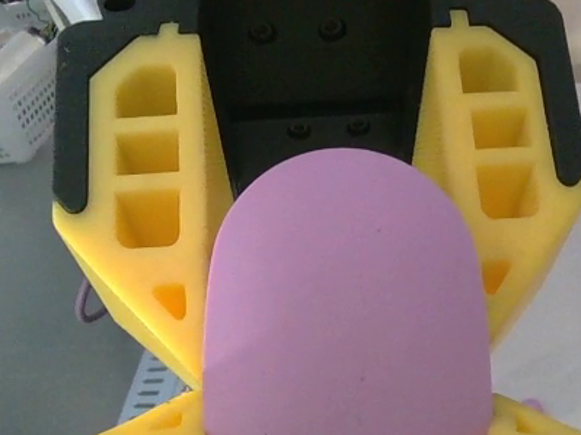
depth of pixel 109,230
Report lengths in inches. 3.7
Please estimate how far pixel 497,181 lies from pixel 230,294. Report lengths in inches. 2.0
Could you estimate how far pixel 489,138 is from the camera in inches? 4.0
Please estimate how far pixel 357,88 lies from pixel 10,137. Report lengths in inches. 29.1
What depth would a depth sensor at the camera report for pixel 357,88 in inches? 5.6
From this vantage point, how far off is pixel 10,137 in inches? 30.4
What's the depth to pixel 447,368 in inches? 2.9
